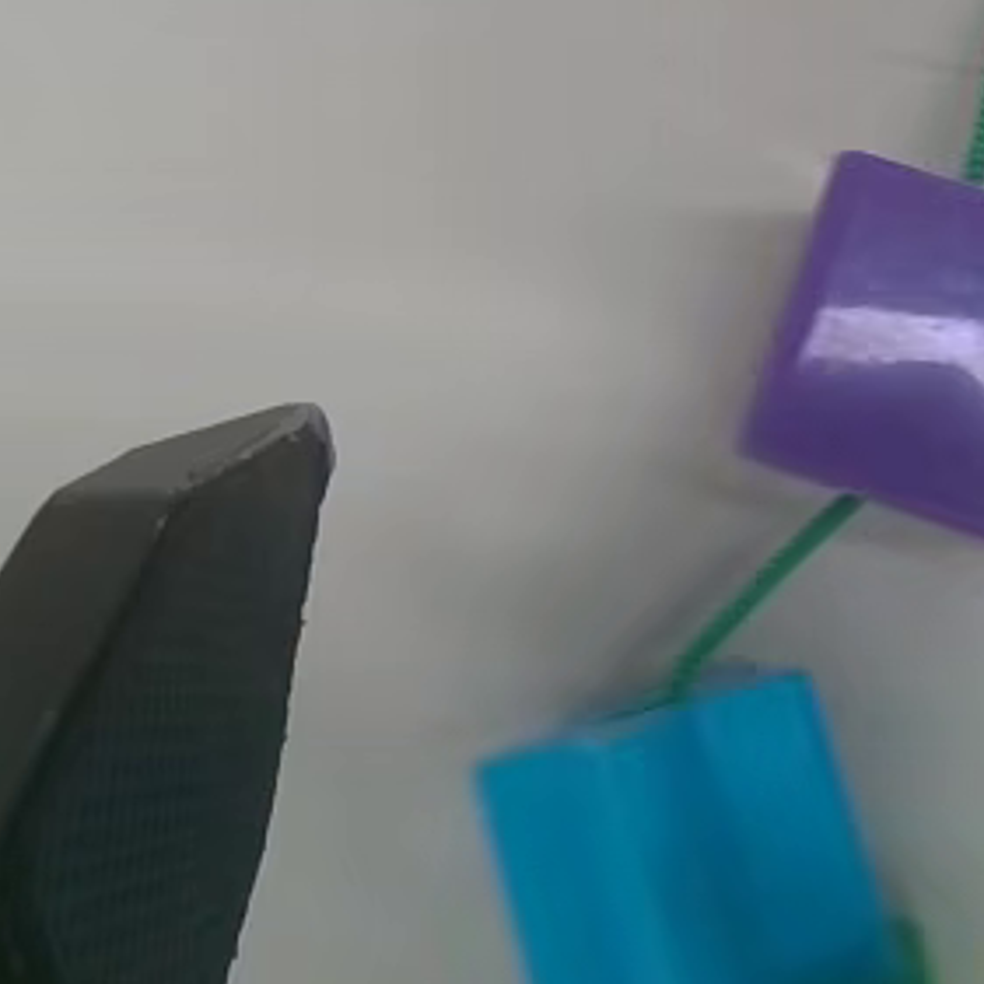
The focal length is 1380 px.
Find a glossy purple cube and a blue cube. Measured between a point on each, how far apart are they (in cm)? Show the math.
Glossy purple cube: pixel (950, 344), depth: about 12.0 cm
Blue cube: pixel (681, 863), depth: about 12.7 cm
Difference in the image plane: about 5.3 cm
Depth difference = 12.7 - 12.0 = 0.7 cm
Straight-line distance = sqrt(difference in the image plane^2 + depth difference^2) = sqrt(5.3^2 + 0.7^2) = 5.3 cm
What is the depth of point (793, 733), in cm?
13.1
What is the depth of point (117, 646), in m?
0.07
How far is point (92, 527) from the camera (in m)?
0.07
